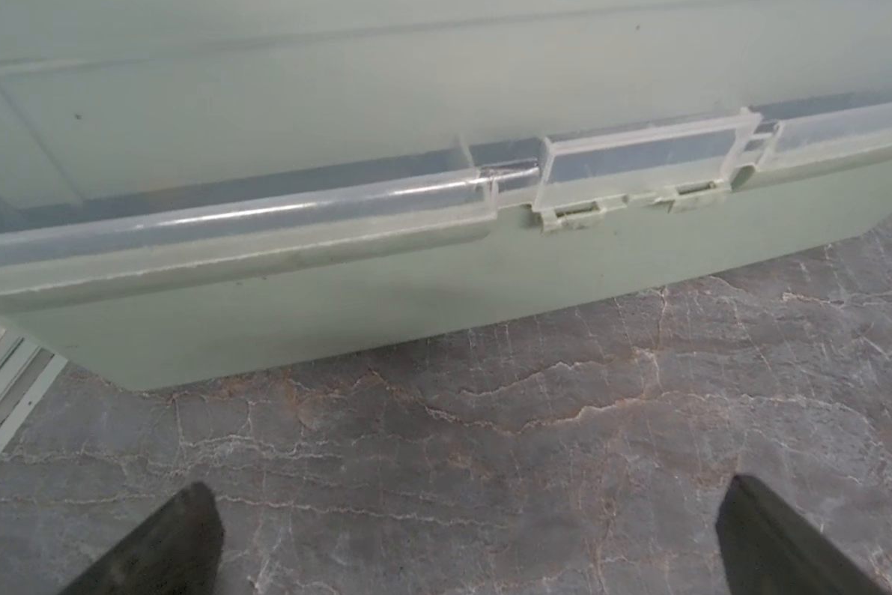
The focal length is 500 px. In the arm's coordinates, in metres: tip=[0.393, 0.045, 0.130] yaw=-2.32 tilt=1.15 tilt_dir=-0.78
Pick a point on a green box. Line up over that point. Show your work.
Green box: at (443, 292)
Going straight down, the gripper lands at: (447, 590)
Error right in the image ≈ -0.005 m
Error up in the image ≈ 0.087 m
Image right, in the arm's axes = (cos(yaw), sin(yaw)) = (cos(-2.32), sin(-2.32)) = (-0.681, -0.732)
Image up, in the arm's axes = (-sin(yaw), cos(yaw)) = (0.732, -0.681)
Move = error right · image right + error up · image up = -0.005 · (-0.681, -0.732) + 0.087 · (0.732, -0.681) = (0.067, -0.056) m
New position = tip + move = (0.393, 0.045) + (0.067, -0.056) = (0.460, -0.011) m
Length of the move = √(0.067² + (-0.056)²) = 0.087 m
Lined up before moving (within 0.02 m)? 0.087 ≥ 0.02, so no
